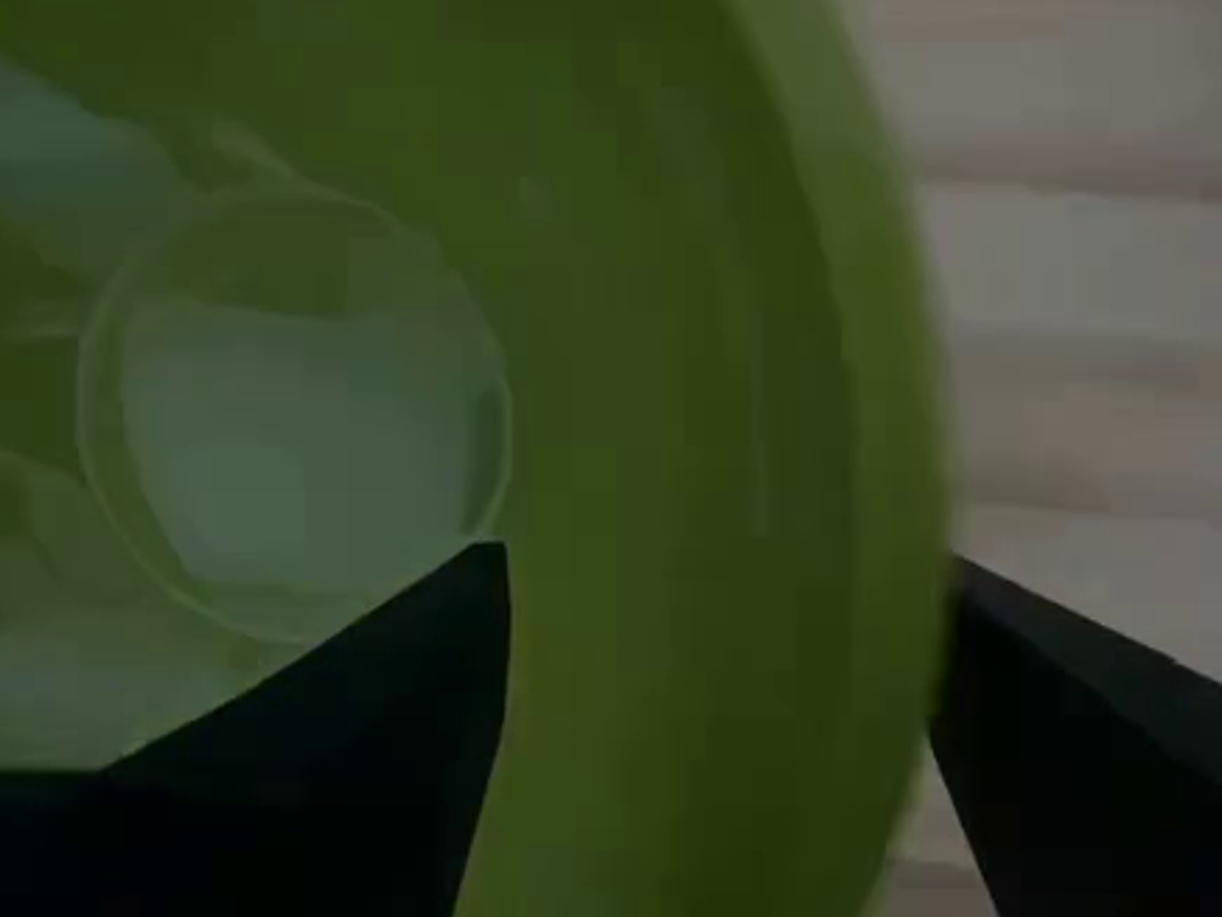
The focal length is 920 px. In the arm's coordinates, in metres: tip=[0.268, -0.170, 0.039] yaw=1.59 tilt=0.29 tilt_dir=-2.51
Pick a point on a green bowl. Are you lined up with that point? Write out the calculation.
Green bowl: at (65, 105)
Going straight down, the gripper lands at: (735, 487)
Error right in the image ≈ -0.125 m
Error up in the image ≈ 0.068 m
Image right, in the arm's axes = (cos(yaw), sin(yaw)) = (cos(1.59), sin(1.59)) = (-0.019, 1.000)
Image up, in the arm's axes = (-sin(yaw), cos(yaw)) = (-1.000, -0.019)
Move = error right · image right + error up · image up = -0.125 · (-0.019, 1.000) + 0.068 · (-1.000, -0.019) = (-0.066, -0.126) m
Goal = tip + move = (0.268, -0.170) + (-0.066, -0.126) = (0.202, -0.296) m
Length of the move = √((-0.066)² + (-0.126)²) = 0.142 m
Lined up (within 0.02 m)? 0.142 ≥ 0.02, so no
